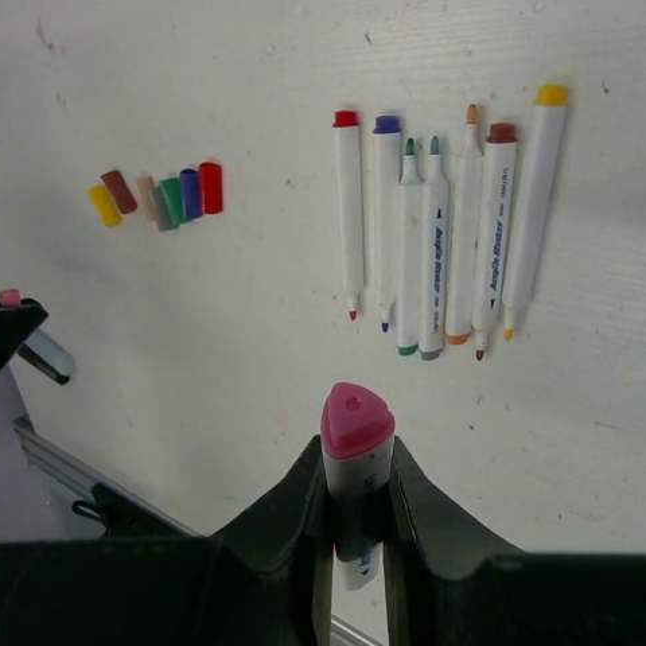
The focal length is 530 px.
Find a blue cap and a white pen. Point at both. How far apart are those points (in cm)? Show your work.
Blue cap: pixel (386, 121), depth ≈ 24.1 cm
White pen: pixel (501, 147), depth ≈ 21.5 cm
Gap across the image ≈ 5.0 cm
Depth gap = 24.1 - 21.5 = 2.6 cm
Straight-line distance = sqrt(gap across the image^2 + depth gap^2) = sqrt(5.0^2 + 2.6^2) = 5.6 cm
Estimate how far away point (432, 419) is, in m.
0.308
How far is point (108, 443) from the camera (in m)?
0.601
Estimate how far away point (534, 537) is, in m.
0.301
